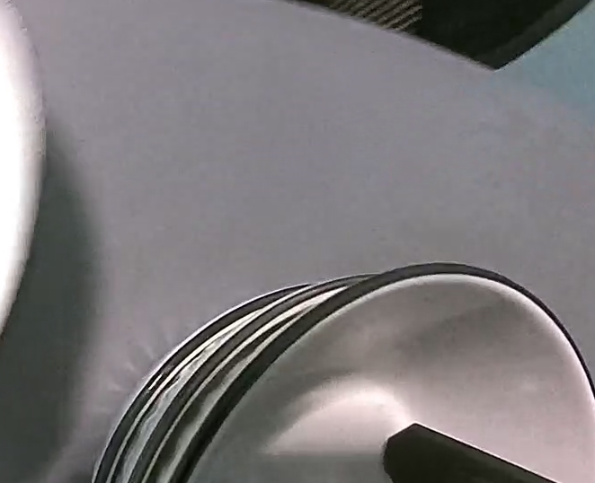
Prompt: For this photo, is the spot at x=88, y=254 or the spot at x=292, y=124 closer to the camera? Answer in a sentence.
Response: The spot at x=88, y=254 and the spot at x=292, y=124 differ in depth, and the closer of them is the spot at x=88, y=254.

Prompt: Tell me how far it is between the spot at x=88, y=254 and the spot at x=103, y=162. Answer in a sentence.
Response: Measured point to point, the spot at x=88, y=254 and the spot at x=103, y=162 are 2.7 cm apart.

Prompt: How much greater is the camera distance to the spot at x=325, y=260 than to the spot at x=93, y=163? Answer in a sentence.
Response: The depth gap between the spot at x=93, y=163 and the farther spot at x=325, y=260 is 3.1 cm.

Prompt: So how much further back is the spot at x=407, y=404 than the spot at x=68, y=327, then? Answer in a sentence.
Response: The depth gap between the spot at x=68, y=327 and the farther spot at x=407, y=404 is 2.1 cm.

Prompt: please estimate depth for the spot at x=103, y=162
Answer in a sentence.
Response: From the lens, the spot at x=103, y=162 is about 14.7 cm away.

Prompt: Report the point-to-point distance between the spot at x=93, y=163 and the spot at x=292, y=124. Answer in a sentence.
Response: The spot at x=93, y=163 and the spot at x=292, y=124 are 6.6 cm apart.

